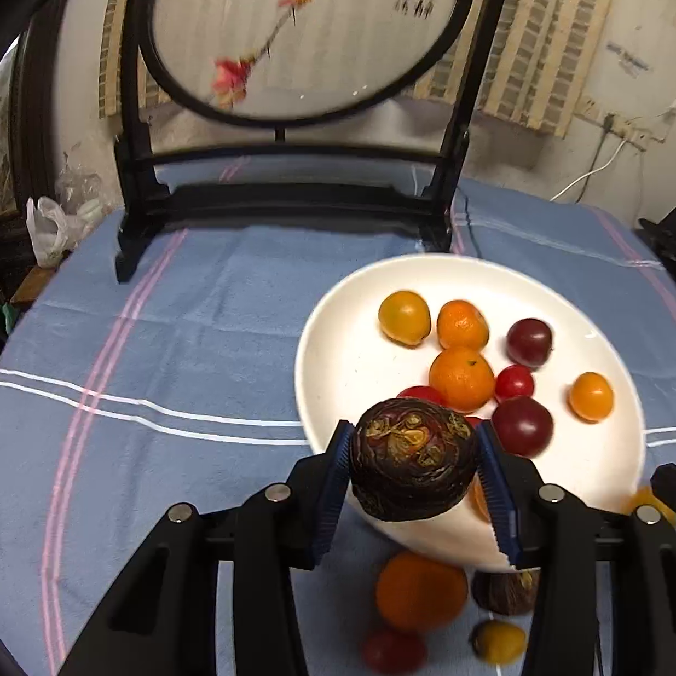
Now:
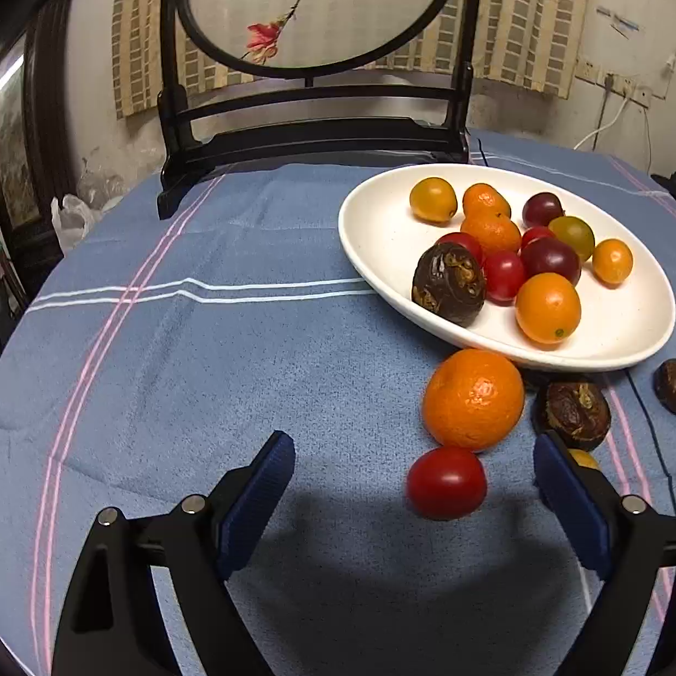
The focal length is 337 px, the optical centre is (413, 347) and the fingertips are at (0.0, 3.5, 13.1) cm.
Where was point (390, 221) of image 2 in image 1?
[356, 341]
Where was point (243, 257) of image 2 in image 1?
[200, 373]
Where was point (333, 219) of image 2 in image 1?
[296, 328]
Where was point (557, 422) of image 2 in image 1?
[496, 604]
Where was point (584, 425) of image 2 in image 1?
[520, 605]
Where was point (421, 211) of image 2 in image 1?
[390, 331]
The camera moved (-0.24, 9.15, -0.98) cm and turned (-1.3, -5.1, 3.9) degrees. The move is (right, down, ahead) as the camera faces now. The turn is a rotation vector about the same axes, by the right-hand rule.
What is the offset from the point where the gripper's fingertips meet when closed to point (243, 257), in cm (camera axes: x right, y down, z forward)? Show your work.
In image 1: (200, 373)
Lens distortion: too large to triangulate
Depth by eye ≈ 22.7 cm
Right of the camera ≈ -12.9 cm
Down from the camera ≈ -6.8 cm
From the fingertips = (right, down, depth) − fingertips = (-12.9, -6.8, 22.7) − (0.0, 3.5, 13.1) = (-12.9, -10.3, 9.6) cm
Would the fingertips close on that exact spot? no
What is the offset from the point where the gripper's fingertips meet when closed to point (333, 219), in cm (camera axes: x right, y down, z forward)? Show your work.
In image 1: (296, 328)
Lens distortion: too large to triangulate
Depth by eye ≈ 27.4 cm
Right of the camera ≈ -6.9 cm
Down from the camera ≈ -11.1 cm
From the fingertips = (right, down, depth) − fingertips = (-6.9, -11.1, 27.4) − (0.0, 3.5, 13.1) = (-6.9, -14.6, 14.3) cm
Would the fingertips close on that exact spot? no
